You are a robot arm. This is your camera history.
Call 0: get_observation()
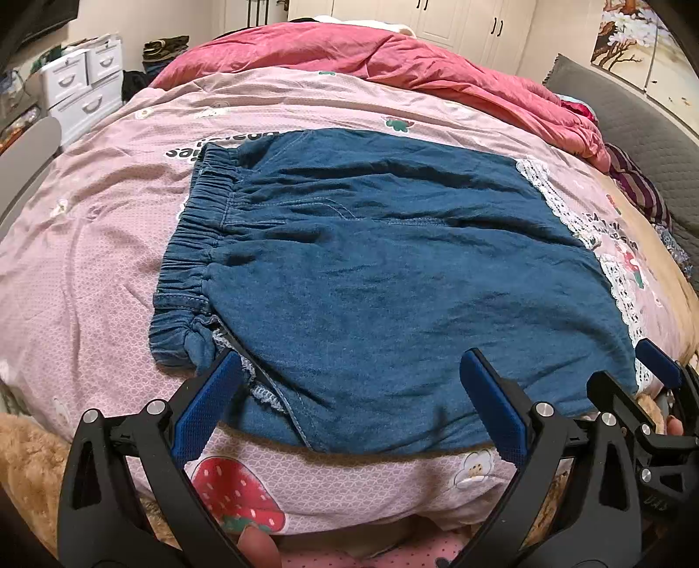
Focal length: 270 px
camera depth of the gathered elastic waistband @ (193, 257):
6 inches
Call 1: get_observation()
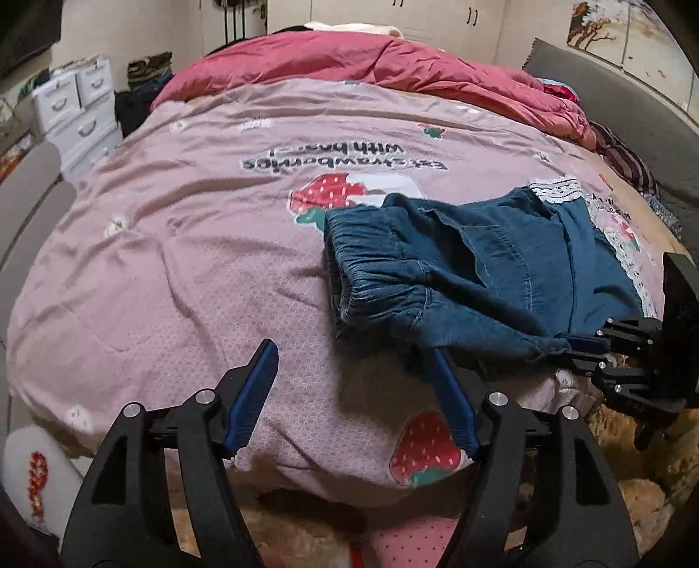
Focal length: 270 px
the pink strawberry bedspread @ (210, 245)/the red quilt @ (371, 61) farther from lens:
the red quilt
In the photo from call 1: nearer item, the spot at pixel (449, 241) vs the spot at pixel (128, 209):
the spot at pixel (449, 241)
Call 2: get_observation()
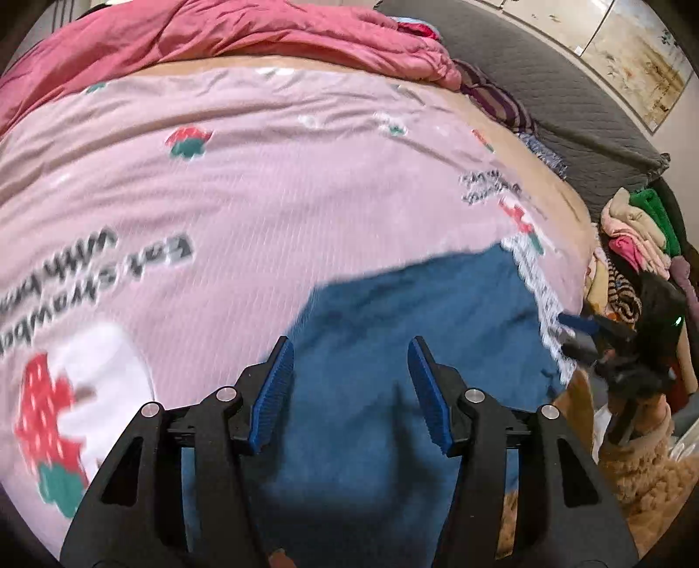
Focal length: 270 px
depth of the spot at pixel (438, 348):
7 inches
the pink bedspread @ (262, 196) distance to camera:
9 inches
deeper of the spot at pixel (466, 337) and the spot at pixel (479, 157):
the spot at pixel (479, 157)
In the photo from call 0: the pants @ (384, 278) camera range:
7 inches
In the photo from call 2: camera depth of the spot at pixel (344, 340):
6 inches
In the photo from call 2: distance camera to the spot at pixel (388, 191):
11 inches
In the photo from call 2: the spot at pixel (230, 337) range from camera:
6 inches
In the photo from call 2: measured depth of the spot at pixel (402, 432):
6 inches
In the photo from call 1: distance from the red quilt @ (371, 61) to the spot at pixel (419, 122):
17 inches
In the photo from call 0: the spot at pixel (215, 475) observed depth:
4 inches
